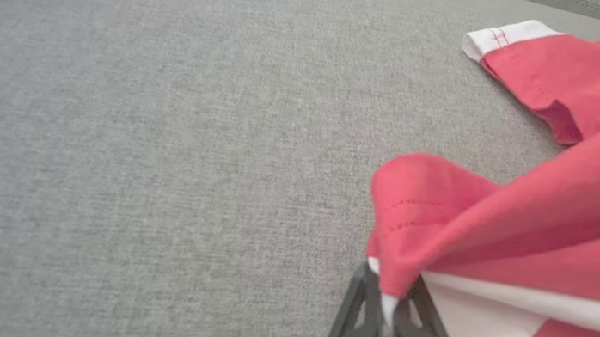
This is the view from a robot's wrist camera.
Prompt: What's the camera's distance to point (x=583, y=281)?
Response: about 101 millimetres

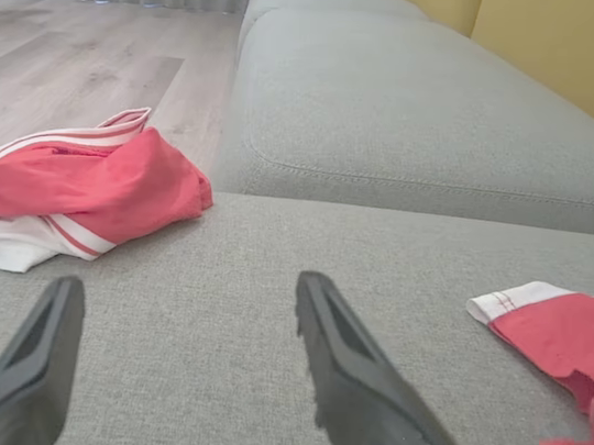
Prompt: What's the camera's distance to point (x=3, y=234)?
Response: about 305 millimetres

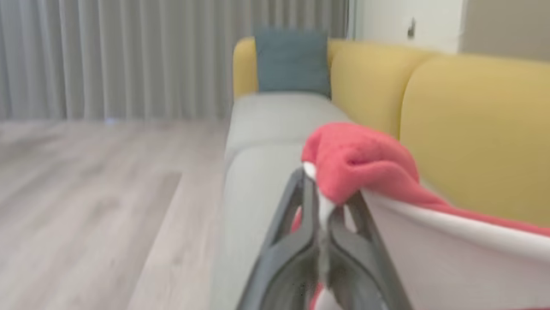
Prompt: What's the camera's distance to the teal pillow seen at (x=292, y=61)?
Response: about 2569 millimetres

